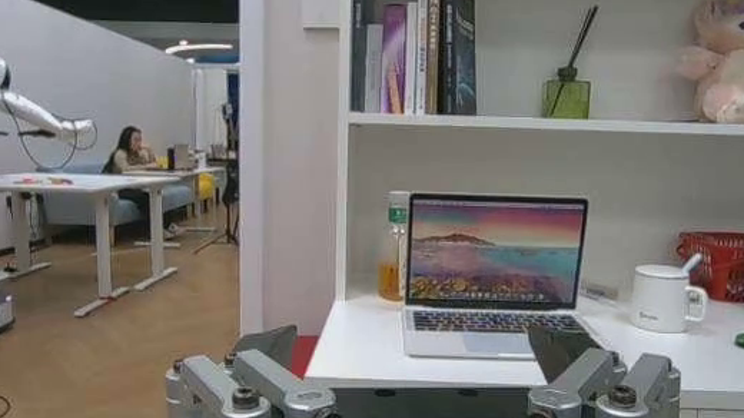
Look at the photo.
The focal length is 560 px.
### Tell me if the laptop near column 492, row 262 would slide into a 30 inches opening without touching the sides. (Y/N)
Y.

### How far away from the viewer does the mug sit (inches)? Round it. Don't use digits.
Thirty-five inches.

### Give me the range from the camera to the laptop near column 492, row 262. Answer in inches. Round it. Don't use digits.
Thirty-eight inches.

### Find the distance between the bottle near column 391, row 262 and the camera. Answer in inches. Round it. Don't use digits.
Forty-one inches.

